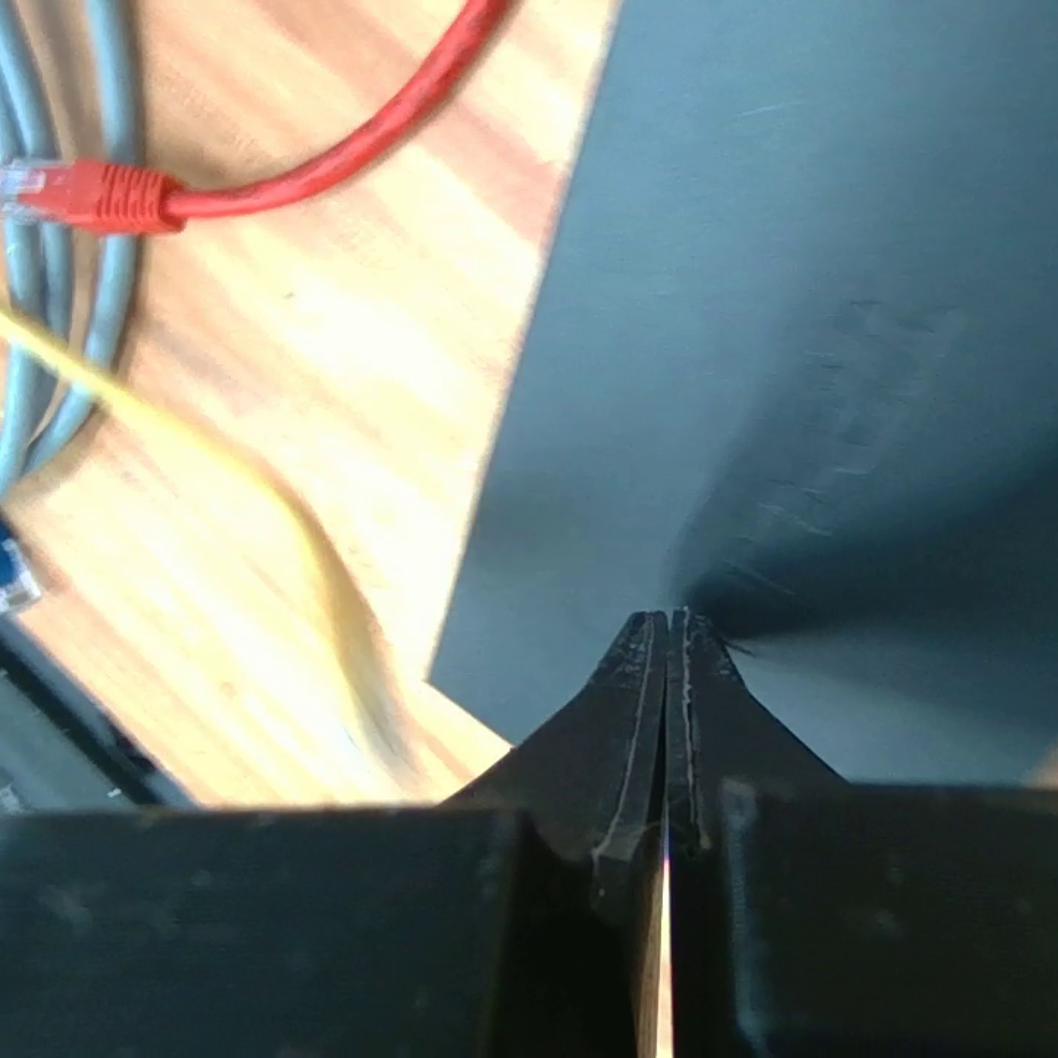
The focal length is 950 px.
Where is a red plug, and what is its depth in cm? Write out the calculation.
Location: (99, 196)
Opposite edges: (84, 229), (87, 159)
Size in pixels = √((87 - 84)² + (229 - 159)²) = 70 px
Physical size ≈ 1.5 cm
Distance = focal length · physical size / size in pixels = 950 · 1.5 / 70 = 20.4 cm
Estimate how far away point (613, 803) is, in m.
0.079
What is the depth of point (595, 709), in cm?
10.4
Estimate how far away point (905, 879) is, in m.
0.032
